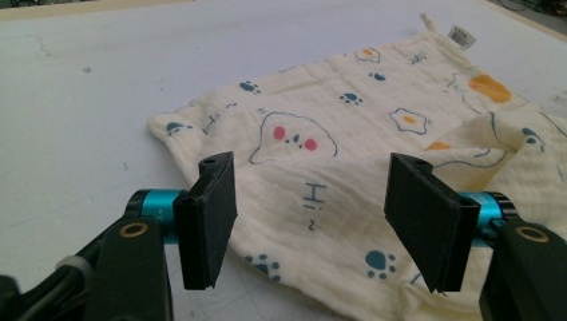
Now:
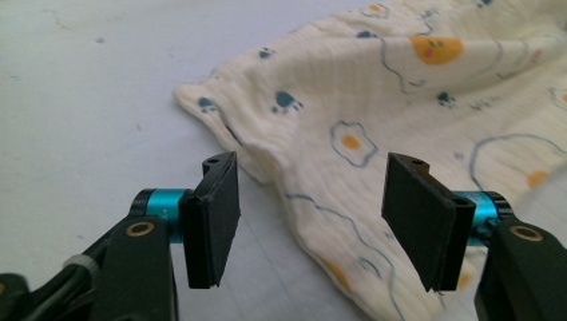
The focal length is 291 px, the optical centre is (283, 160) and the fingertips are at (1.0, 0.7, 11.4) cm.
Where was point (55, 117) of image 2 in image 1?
[35, 153]
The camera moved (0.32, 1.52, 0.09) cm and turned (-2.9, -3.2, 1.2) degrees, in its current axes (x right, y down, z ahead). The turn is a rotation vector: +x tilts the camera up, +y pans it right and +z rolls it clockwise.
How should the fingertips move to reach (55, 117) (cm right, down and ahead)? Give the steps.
Match in image 1: (35, 153)
Lens distortion: small
Without the rotation = (35, 153) rotated by (2.9, 3.2, -1.2) degrees = (61, 144)
Disparity in y = 144 - 117 = 27 px
Pixels from centre = 144 - 160 = -16 px
Depth = (focal length * move down - pixels from centre * move ahead) / disparity = (291 * 1.52 - (-16) * 0.09) / 27 = (442.32 - (-1.44)) / 27 = 443.76 / 27 = 16.4 cm
Right of the camera ≈ -13.0 cm
Down from the camera ≈ -2.5 cm
From the fingertips = (right, down, depth) - fingertips = (-13.0, -2.5, 16.4) - (1.0, 0.7, 11.4) = (-14.0, -3.2, 5.0) cm
Is that point where the fingertips would close? no
